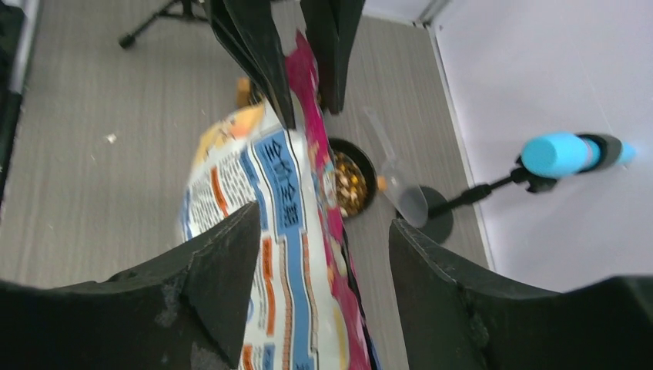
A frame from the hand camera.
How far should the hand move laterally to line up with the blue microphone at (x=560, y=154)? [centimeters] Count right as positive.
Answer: 21.7
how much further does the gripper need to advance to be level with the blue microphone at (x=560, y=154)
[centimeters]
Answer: 13.5
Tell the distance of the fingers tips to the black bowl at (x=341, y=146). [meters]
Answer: 0.388
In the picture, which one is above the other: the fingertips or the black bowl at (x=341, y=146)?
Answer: the black bowl at (x=341, y=146)
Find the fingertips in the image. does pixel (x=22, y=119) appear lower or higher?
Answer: higher
